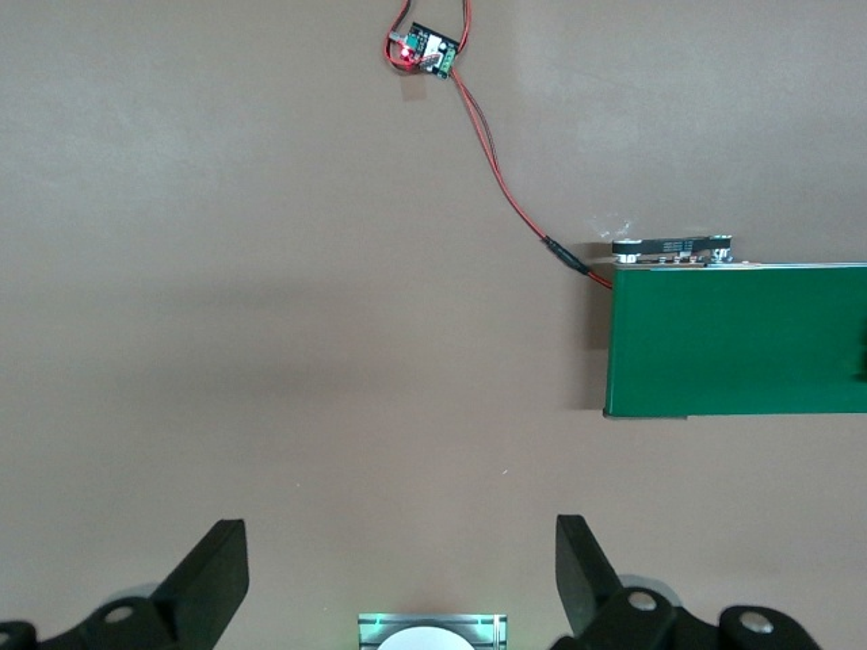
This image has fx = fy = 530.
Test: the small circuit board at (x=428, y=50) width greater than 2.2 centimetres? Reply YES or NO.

YES

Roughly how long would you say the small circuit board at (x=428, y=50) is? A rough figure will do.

6 centimetres

